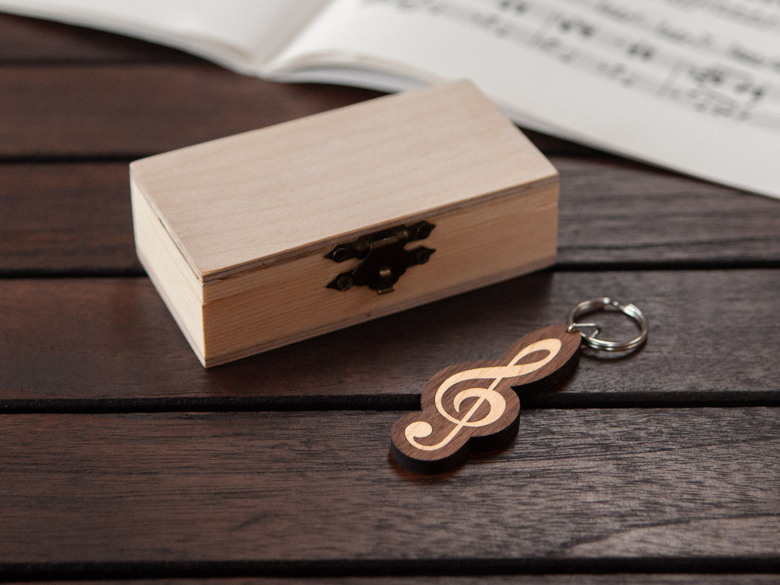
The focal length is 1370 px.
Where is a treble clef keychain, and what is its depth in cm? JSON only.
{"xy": [496, 391], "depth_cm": 34.2}
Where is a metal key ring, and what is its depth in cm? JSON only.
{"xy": [605, 306], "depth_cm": 37.3}
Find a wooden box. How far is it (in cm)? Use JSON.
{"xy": [339, 209], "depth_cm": 35.4}
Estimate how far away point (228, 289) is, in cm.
34.1
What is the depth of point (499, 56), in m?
0.460
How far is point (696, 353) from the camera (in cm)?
35.7
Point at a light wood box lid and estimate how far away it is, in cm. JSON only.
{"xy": [333, 174], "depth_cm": 36.5}
